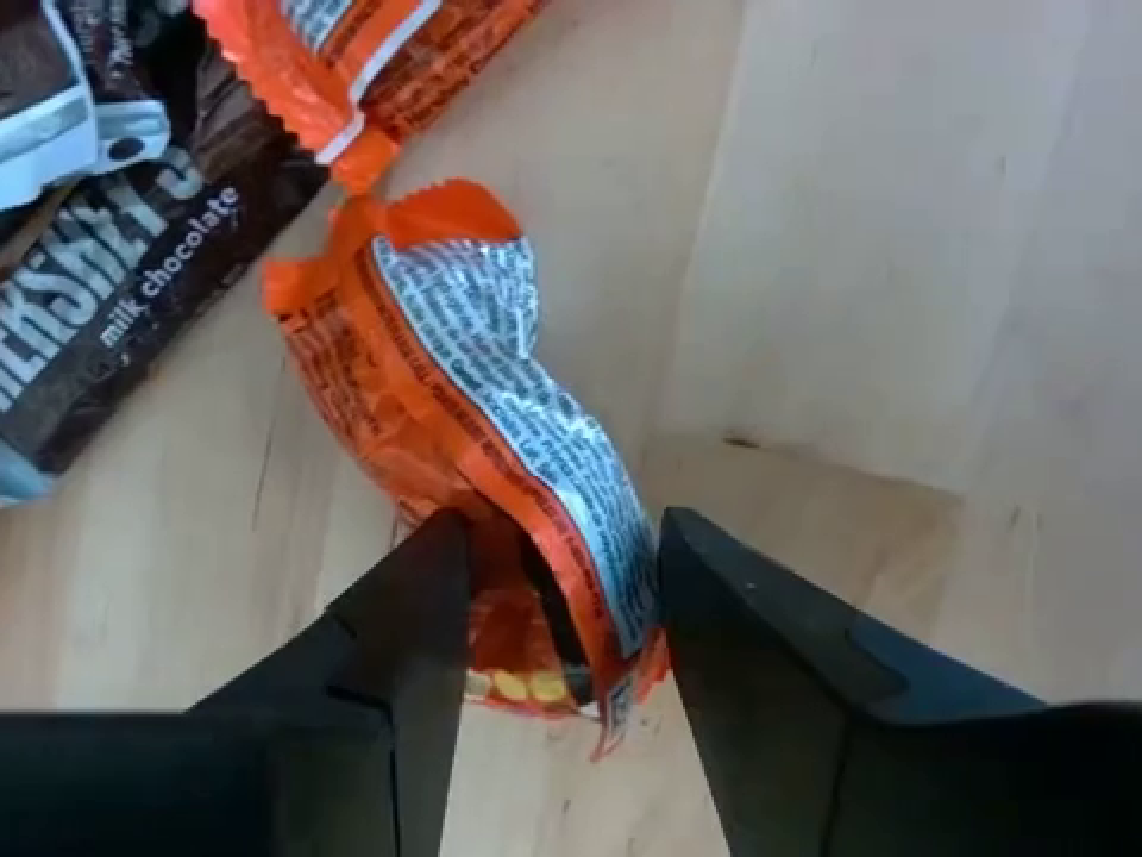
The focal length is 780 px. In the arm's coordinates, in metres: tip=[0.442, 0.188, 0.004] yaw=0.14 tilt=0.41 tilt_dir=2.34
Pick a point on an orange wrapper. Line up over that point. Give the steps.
Orange wrapper: pixel (467, 451)
Where the gripper would land: (584, 555)
Gap right in the image ≈ -0.012 m
Gap up in the image ≈ 0.016 m
Image right, in the arm's axes = (cos(yaw), sin(yaw)) = (cos(0.14), sin(0.14)) = (0.990, 0.140)
Image up, in the arm's axes = (-sin(yaw), cos(yaw)) = (-0.140, 0.990)
Move = gap right × image right + gap up × image up = -0.012 × (0.990, 0.140) + 0.016 × (-0.140, 0.990) = (-0.014, 0.014) m
New position = tip + move = (0.442, 0.188) + (-0.014, 0.014) = (0.428, 0.202) m
Distance to move = √((-0.014)² + 0.014²) = 0.01980 m
Lined up already (within 0.02 m)? 0.01980 < 0.02, so yes
